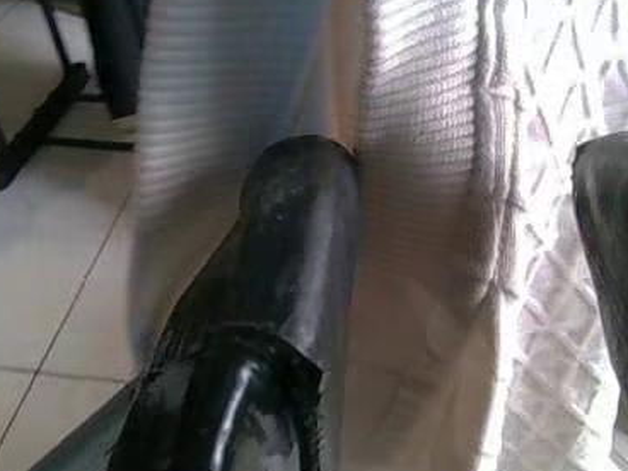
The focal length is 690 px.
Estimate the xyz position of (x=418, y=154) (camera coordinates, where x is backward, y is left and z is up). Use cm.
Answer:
(-9.2, -1.4, 1.1)

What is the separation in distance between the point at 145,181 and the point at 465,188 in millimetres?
47

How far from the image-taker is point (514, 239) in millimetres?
101

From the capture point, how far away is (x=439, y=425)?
0.121 m

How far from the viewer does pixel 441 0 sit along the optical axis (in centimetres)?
8.4

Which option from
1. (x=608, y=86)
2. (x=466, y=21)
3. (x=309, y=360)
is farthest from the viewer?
(x=608, y=86)

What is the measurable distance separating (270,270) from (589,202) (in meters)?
0.044

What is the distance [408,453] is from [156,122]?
0.240 ft

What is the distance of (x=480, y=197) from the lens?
0.097 metres

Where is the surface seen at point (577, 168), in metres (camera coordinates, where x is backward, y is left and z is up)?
(-0.090, -0.036, 0.009)

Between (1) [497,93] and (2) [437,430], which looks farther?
(2) [437,430]

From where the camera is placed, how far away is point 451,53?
87mm

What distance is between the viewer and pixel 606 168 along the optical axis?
3.25 inches

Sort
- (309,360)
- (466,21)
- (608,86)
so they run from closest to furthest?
(309,360) → (466,21) → (608,86)

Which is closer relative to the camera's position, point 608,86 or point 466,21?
point 466,21

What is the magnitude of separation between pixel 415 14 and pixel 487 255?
39mm

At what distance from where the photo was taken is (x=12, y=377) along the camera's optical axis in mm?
943

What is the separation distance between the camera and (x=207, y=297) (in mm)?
65

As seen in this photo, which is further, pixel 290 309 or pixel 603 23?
pixel 603 23

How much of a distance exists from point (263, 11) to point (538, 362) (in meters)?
0.075

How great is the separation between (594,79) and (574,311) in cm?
4.0

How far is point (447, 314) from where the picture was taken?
0.361 feet

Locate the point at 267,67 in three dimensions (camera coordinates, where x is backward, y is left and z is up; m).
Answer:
(-0.093, 0.006, 0.023)
